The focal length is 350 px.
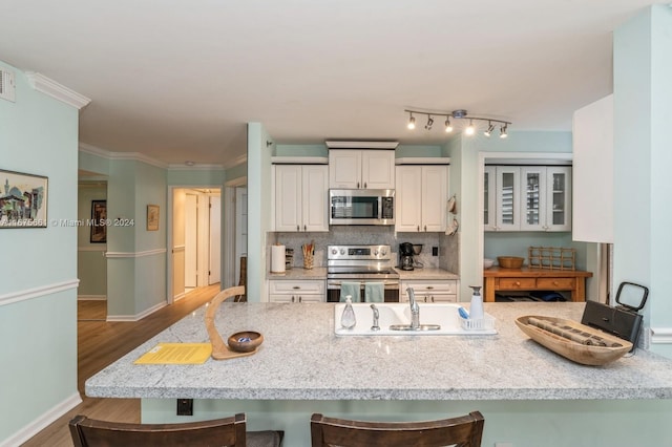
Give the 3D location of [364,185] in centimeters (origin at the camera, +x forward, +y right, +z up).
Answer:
(400, 33, 44)

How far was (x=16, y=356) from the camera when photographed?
2.23 metres

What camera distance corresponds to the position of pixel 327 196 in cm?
402

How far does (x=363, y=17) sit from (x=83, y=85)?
210 cm

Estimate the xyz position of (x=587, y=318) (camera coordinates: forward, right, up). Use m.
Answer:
(1.70, 1.23, -0.46)

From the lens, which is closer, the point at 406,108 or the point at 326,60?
the point at 326,60

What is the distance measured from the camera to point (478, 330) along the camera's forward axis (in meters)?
1.73

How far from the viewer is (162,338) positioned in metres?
1.67

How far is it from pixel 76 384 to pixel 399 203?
11.3ft

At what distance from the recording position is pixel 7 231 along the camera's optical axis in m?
2.16

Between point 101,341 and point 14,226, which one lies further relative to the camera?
point 101,341

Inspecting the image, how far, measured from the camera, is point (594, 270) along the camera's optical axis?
3.88 meters

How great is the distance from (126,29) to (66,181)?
1492mm

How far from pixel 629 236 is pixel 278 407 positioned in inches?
69.7

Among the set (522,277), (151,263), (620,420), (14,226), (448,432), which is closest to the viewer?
(448,432)

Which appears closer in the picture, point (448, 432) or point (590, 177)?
point (448, 432)

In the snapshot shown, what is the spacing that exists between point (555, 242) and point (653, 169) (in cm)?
326

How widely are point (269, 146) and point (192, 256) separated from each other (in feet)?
14.8

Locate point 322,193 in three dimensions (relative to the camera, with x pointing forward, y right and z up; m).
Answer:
(4.02, -0.15, 0.35)

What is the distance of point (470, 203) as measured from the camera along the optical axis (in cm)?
371

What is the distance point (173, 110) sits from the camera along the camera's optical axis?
9.84 feet

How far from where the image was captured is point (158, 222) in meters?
5.53

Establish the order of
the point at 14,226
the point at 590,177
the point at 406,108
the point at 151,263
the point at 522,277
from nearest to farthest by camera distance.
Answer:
the point at 590,177, the point at 14,226, the point at 406,108, the point at 522,277, the point at 151,263
